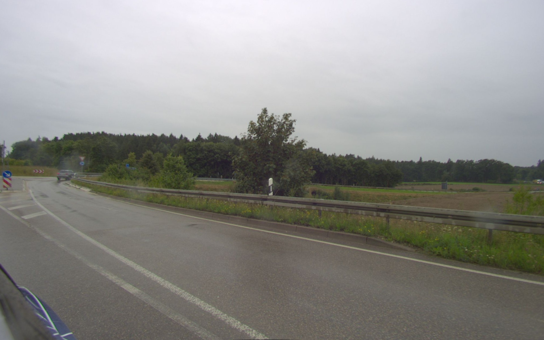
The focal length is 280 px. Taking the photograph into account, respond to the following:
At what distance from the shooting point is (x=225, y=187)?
76453 mm

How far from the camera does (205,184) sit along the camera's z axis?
7376 cm

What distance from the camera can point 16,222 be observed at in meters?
8.67

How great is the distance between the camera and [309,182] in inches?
549

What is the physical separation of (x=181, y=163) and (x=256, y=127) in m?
14.8

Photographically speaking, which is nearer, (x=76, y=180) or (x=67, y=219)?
(x=67, y=219)

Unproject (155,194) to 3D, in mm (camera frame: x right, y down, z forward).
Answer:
(-6305, 1378, 15913)

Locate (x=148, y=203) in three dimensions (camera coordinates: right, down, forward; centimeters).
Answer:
(-622, 175, 1477)

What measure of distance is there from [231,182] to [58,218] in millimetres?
70579

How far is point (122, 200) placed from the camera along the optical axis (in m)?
17.8

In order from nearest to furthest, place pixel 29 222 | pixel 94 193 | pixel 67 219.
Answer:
pixel 29 222 → pixel 67 219 → pixel 94 193

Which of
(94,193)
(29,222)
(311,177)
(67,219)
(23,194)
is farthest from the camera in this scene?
(94,193)

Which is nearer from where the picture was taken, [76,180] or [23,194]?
[23,194]

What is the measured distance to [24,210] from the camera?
11956 mm

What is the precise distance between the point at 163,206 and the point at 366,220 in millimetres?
9813

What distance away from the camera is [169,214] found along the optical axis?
11.1m

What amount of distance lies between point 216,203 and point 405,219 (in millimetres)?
7287

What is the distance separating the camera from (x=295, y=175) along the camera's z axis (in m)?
14.6

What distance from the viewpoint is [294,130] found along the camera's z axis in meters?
15.9

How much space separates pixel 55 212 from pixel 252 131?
9284mm

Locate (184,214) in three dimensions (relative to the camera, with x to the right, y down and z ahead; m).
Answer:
(-3.34, 1.78, 11.28)

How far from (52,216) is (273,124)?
33.4 ft
